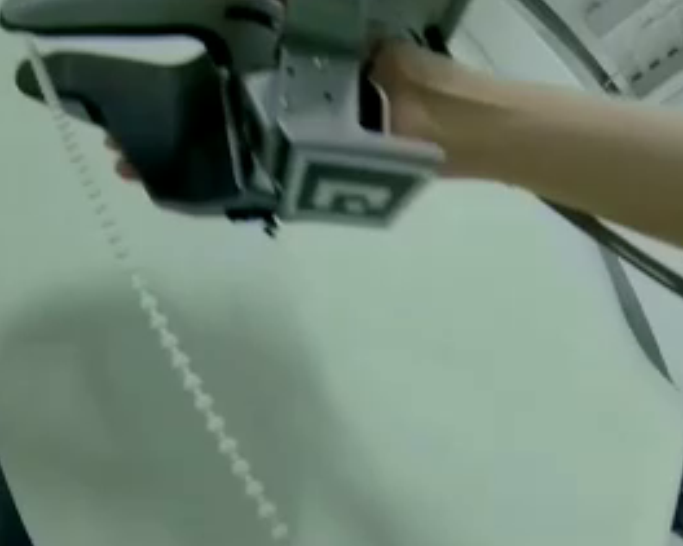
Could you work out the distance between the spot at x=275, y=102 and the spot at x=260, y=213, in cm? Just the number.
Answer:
7.0
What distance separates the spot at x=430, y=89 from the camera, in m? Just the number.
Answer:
0.168
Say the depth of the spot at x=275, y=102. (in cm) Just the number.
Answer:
13.5
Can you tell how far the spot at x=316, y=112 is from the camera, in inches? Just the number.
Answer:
5.3
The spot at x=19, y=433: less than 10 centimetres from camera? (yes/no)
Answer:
No.
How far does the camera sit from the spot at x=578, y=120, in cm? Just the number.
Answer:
17.1
